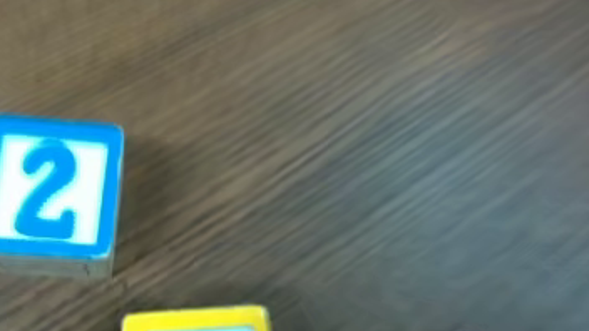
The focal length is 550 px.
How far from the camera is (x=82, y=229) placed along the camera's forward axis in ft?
0.345

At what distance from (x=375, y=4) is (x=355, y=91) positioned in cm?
3.5

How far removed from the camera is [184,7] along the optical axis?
0.164 meters

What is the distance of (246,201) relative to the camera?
149 millimetres

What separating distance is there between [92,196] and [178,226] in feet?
0.119

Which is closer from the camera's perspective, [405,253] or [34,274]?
[34,274]

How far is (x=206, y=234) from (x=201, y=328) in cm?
4.0

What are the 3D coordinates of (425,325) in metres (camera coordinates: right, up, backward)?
(0.035, -0.044, -0.153)

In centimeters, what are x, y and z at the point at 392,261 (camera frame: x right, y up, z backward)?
(2.7, -2.7, -15.7)

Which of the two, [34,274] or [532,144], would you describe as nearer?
[34,274]

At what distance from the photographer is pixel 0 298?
12.2 cm

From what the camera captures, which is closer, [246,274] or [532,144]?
[246,274]

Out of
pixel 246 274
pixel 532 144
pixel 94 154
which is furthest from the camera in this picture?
pixel 532 144

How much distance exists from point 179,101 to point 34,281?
6.3 centimetres

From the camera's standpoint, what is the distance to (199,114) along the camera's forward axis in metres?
0.154

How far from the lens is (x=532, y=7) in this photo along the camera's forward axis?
0.207 meters

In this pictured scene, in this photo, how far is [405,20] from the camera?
188 millimetres

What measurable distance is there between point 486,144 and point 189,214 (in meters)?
0.097

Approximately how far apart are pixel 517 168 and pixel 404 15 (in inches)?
2.41

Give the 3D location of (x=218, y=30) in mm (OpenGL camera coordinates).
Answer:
(-24, 41, -165)

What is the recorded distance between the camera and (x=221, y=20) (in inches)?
6.56

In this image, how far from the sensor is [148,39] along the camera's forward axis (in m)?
0.157

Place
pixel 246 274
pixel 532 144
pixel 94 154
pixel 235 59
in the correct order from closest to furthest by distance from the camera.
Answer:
pixel 94 154
pixel 246 274
pixel 235 59
pixel 532 144
